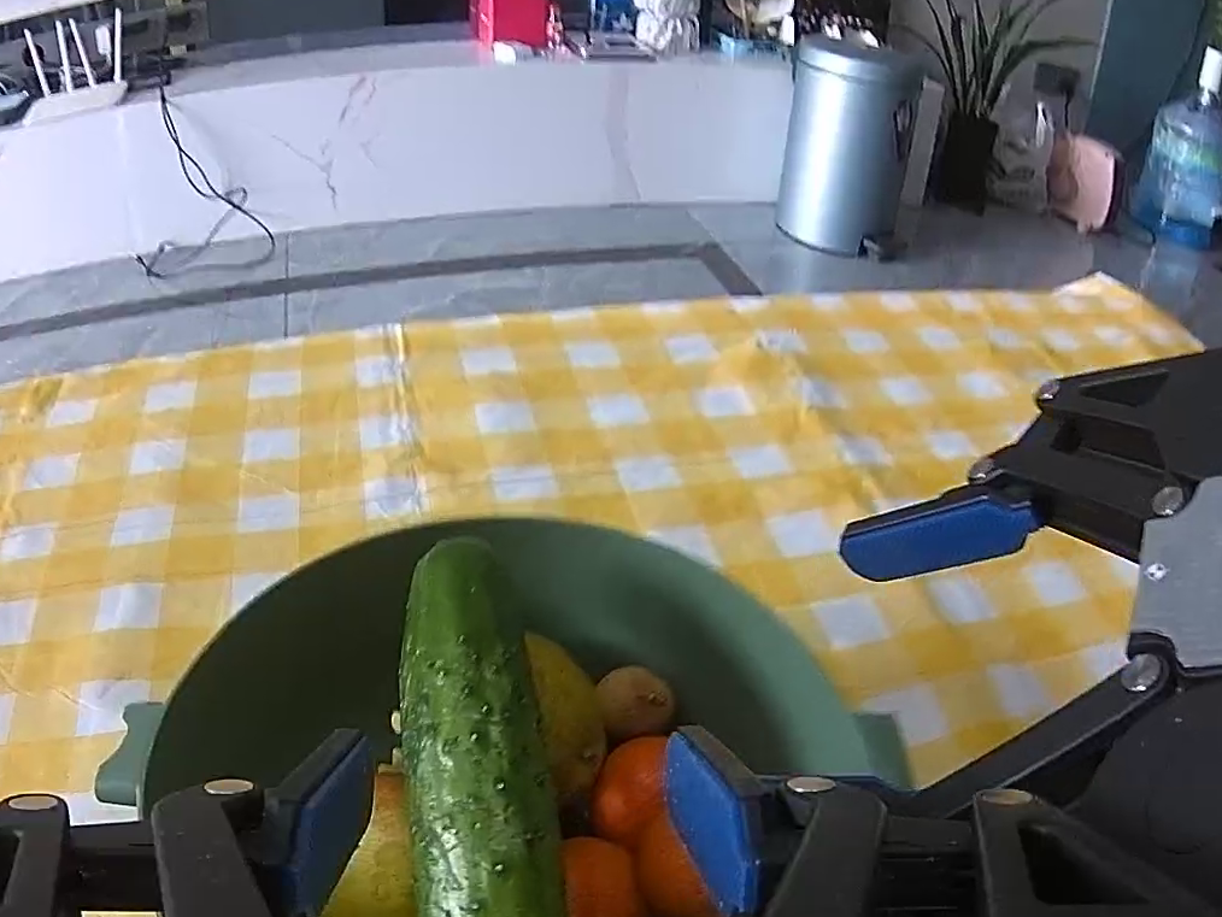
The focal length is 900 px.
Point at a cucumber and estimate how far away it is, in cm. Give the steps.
Location: (477, 777)
Edge pixels: (404, 778), (550, 763)
Size in the image = sqrt((550 - 404)^2 + (778 - 763)^2) = 147 px
Real size: about 3.7 cm
Distance from the camera = focal length * real size / size in the image = 900 * 3.7 / 147 = 22.7 cm
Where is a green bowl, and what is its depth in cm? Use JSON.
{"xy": [271, 644], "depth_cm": 27.4}
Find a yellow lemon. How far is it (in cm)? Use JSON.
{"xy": [382, 886], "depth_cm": 22.8}
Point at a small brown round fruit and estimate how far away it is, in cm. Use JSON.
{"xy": [634, 699], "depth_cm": 29.3}
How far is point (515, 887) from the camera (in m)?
0.20
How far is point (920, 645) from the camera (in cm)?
36.4
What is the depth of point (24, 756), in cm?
31.3
